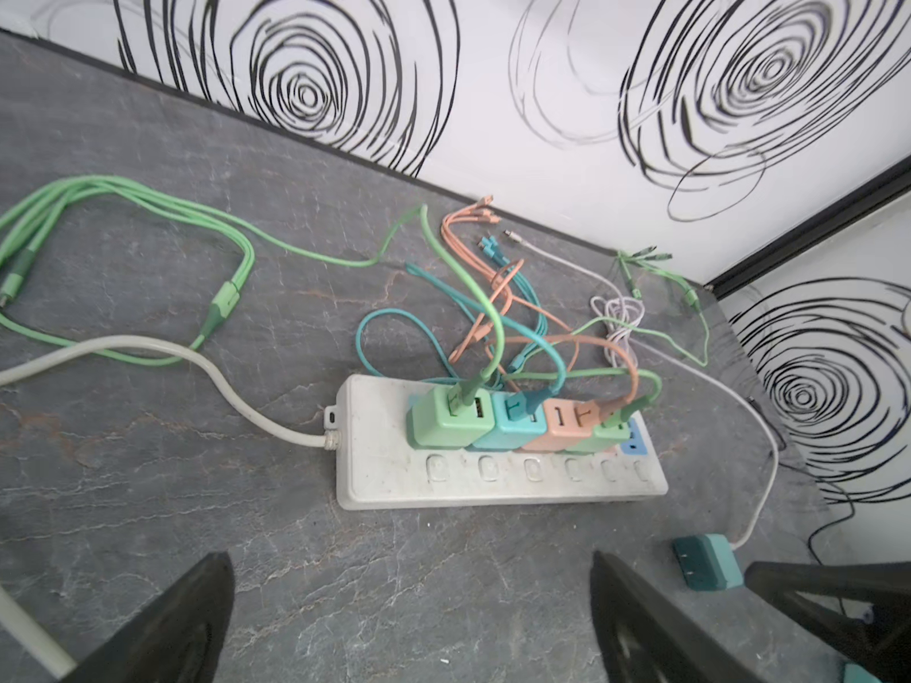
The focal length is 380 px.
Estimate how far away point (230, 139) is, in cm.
35.0
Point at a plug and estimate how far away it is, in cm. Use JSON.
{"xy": [704, 553], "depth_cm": 33.9}
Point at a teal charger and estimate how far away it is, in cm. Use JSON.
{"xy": [509, 433], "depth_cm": 24.1}
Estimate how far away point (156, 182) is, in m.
0.296
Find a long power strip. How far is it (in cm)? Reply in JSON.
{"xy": [390, 474], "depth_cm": 23.9}
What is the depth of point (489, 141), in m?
0.463
